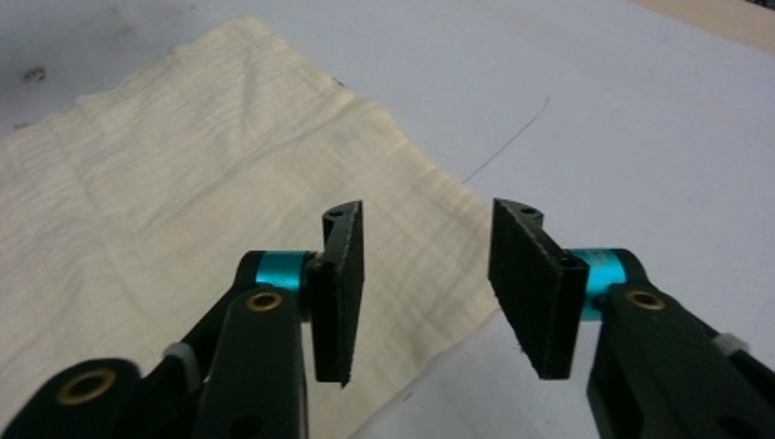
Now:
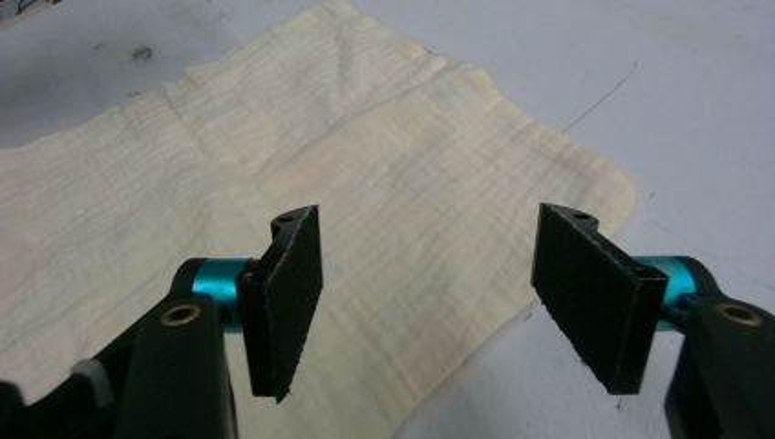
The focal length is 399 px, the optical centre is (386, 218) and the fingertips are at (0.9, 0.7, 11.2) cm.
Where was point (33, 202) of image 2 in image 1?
out of view
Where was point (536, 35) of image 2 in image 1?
[450, 65]
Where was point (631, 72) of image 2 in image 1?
[543, 108]
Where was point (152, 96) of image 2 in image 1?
[40, 129]
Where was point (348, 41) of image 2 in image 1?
[255, 67]
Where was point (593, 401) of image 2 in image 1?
out of view
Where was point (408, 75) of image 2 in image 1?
[314, 111]
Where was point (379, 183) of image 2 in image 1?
[270, 241]
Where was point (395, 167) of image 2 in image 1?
[288, 222]
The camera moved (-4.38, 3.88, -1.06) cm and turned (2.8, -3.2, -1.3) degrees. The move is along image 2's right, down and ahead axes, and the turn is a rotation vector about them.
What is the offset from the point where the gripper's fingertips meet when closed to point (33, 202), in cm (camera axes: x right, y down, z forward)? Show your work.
Match in image 1: out of view, so can't triangulate
Depth by eye ≈ 24.2 cm
Right of the camera ≈ -21.7 cm
Down from the camera ≈ -1.0 cm
From the fingertips = (right, down, depth) - fingertips = (-21.7, -1.0, 24.2) - (0.9, 0.7, 11.2) = (-22.6, -1.7, 13.0) cm
Would closing now pinch that exact spot? no
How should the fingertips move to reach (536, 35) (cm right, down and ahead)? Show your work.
Match in image 1: (450, 65)
Lens distortion: small
With the camera's turn undone = (450, 65) rotated by (-2.8, 3.2, 1.3) degrees = (475, 87)
Disparity in x = 475 - 536 = -61 px
Pixels from centre = 475 - 386 = 89 px
Depth = (focal length × move right - pixels from centre × move ahead) / disparity = (399 × (-4.38) - 89 × (-1.06)) / (-61) = (-1747.62 - (-94.34)) / (-61) = -1653.28 / (-61) = 27.1 cm
Right of the camera = (x - centre x) × depth / focal length = (536 - 386) × 27.1 / 399 = 10.2 cm
Down from the camera = (y - centre y) × depth / focal length = (35 - 218) × 27.1 / 399 = -12.4 cm
From the fingertips = (right, down, depth) - fingertips = (10.2, -12.4, 27.1) - (0.9, 0.7, 11.2) = (9.3, -13.1, 15.9) cm
Would closing now pinch that exact spot? no
